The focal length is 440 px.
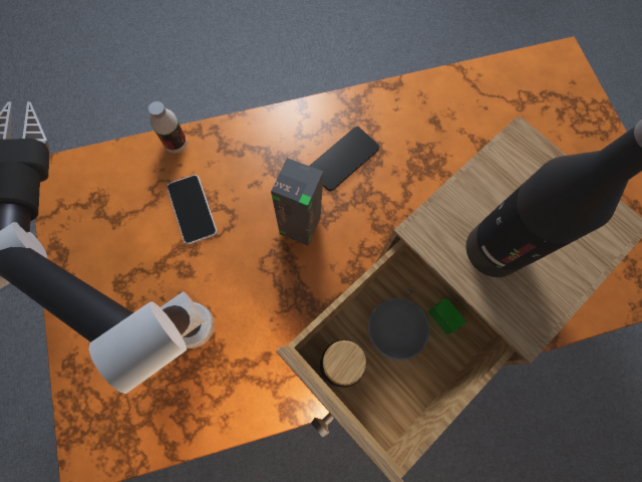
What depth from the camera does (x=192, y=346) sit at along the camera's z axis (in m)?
0.820

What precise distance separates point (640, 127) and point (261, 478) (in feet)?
5.431

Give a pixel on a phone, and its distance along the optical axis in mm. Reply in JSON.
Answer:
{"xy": [192, 209], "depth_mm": 923}

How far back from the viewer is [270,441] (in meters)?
1.631

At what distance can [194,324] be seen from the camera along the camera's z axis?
0.739 m

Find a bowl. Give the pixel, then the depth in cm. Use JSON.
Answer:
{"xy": [398, 328], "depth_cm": 69.7}

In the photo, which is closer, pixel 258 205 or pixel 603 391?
pixel 258 205

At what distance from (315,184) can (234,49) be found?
1.725m

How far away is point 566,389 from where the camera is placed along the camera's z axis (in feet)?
5.626

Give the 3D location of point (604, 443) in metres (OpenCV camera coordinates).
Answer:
(1.073, 0.765, 1.659)

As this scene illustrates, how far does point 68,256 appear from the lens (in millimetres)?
894

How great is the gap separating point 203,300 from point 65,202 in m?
0.371

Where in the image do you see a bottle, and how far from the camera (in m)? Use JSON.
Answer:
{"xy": [167, 128], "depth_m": 0.881}

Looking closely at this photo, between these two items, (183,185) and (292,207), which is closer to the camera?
(292,207)

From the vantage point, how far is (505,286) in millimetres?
567

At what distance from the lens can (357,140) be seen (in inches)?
38.70

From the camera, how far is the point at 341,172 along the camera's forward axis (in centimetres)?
95.8

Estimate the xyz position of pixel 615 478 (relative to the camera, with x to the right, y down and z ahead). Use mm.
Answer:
(1091, 879, 1623)

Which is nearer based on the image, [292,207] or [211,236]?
[292,207]

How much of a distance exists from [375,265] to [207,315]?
38.2cm

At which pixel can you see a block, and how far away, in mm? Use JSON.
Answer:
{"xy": [446, 316], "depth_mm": 668}
